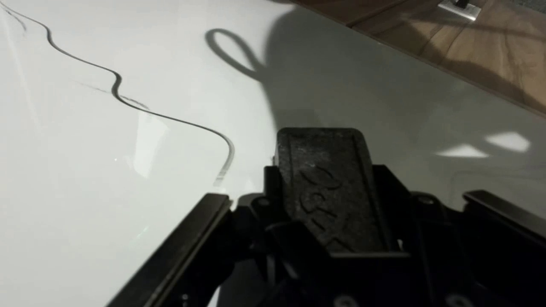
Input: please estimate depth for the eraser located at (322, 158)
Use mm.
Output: 158 mm
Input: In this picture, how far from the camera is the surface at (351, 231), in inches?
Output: 5.2 in
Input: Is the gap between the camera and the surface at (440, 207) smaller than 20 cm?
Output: Yes
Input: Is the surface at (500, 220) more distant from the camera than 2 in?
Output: Yes
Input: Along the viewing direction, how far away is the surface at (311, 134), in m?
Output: 0.168 m
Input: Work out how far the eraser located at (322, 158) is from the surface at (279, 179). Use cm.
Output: 2.7 cm
